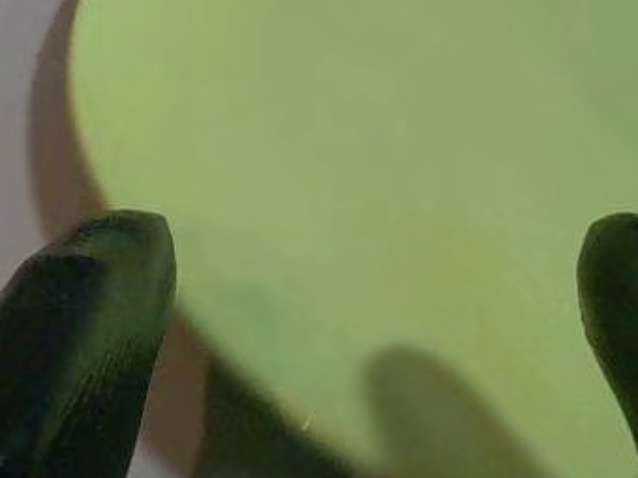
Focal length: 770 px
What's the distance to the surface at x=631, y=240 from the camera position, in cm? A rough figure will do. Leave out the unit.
9
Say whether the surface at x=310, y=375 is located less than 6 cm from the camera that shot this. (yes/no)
no
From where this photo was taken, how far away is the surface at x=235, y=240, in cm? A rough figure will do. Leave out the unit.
14
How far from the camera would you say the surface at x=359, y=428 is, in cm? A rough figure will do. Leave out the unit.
12
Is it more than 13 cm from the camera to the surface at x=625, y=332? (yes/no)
no
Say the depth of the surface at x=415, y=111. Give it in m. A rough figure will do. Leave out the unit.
0.18
